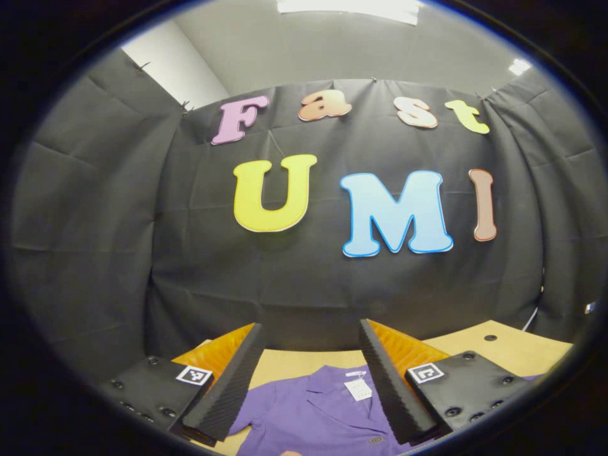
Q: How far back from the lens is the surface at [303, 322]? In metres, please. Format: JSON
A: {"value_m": 0.626}
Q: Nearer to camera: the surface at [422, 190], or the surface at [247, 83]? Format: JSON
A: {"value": "surface at [422, 190]"}
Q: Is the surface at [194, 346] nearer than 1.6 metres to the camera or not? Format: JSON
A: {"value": true}
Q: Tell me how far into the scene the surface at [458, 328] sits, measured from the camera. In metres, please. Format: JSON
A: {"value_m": 0.523}
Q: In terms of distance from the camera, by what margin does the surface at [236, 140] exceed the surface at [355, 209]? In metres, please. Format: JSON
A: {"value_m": 0.273}
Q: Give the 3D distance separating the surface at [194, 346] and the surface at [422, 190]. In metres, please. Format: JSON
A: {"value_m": 1.258}
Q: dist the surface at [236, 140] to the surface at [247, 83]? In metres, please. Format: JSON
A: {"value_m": 2.649}
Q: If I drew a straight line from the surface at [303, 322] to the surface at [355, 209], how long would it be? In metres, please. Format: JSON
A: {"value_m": 0.476}
